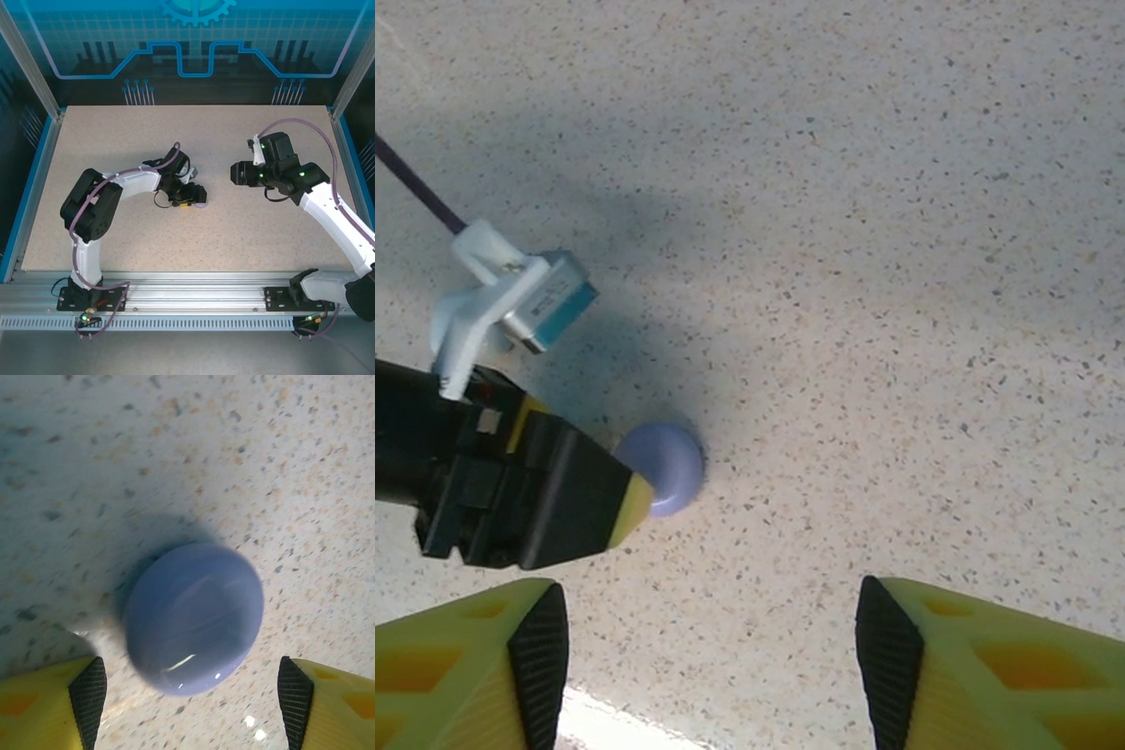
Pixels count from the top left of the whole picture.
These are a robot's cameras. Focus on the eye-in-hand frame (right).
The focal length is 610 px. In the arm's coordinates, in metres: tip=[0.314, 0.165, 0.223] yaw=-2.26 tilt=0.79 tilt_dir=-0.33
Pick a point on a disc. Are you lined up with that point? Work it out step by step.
Disc: at (666, 466)
Where the gripper would land if lowered straight down: (861, 568)
Gap right in the image ≈ -0.090 m
Gap up in the image ≈ 0.049 m
Image right, in the arm's axes = (cos(yaw), sin(yaw)) = (cos(-2.26), sin(-2.26)) = (-0.636, -0.772)
Image up, in the arm's axes = (-sin(yaw), cos(yaw)) = (0.772, -0.636)
Move = gap right * image right + gap up * image up = -0.090 * (-0.636, -0.772) + 0.049 * (0.772, -0.636) = (0.095, 0.038) m
New position = tip + move = (0.314, 0.165) + (0.095, 0.038) = (0.409, 0.203) m
Length of the move = sqrt(0.095^2 + 0.038^2) = 0.102 m
Lined up (within 0.02 m)? 0.102 >= 0.02, so no
